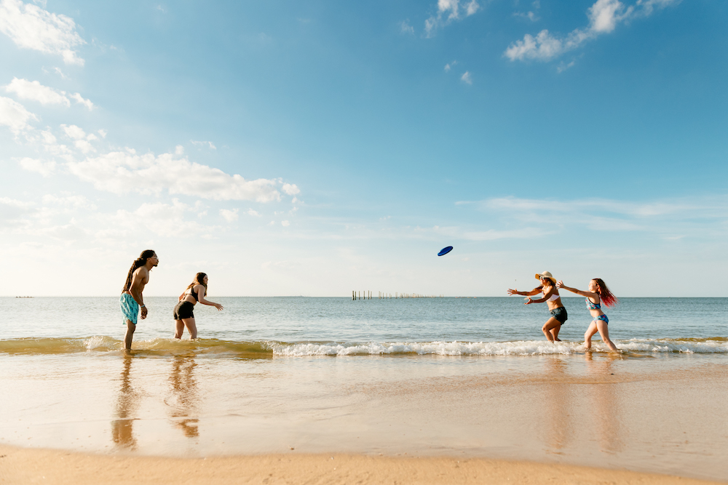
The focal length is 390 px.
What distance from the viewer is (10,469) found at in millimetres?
3047

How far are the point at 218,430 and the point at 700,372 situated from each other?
883 centimetres

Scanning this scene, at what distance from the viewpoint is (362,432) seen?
394cm

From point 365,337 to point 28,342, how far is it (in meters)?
12.0

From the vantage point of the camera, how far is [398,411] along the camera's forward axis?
471 cm

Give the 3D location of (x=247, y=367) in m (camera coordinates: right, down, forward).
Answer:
(-2.35, 2.51, 7.92)

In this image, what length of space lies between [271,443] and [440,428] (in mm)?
1690

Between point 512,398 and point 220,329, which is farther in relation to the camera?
point 220,329

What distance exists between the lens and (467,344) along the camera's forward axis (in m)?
11.2

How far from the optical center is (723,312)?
169ft

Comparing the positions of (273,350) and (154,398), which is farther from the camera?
(273,350)

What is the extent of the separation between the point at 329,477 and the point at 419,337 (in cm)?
1552

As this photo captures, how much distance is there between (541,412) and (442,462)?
6.95 feet

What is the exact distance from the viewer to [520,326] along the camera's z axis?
2436 centimetres

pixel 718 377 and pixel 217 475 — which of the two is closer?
pixel 217 475

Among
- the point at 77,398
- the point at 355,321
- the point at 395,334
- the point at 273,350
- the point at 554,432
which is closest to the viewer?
the point at 554,432

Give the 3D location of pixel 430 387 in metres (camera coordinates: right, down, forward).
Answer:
(1.03, 2.25, 6.12)

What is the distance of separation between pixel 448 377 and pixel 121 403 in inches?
197

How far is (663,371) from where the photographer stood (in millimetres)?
7668

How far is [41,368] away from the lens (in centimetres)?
754

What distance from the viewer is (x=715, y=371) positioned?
7750mm

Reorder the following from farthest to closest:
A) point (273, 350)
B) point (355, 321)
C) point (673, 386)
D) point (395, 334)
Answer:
point (355, 321) > point (395, 334) > point (273, 350) > point (673, 386)

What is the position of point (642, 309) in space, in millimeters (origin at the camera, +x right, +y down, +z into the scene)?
(36935, 8884, 52344)
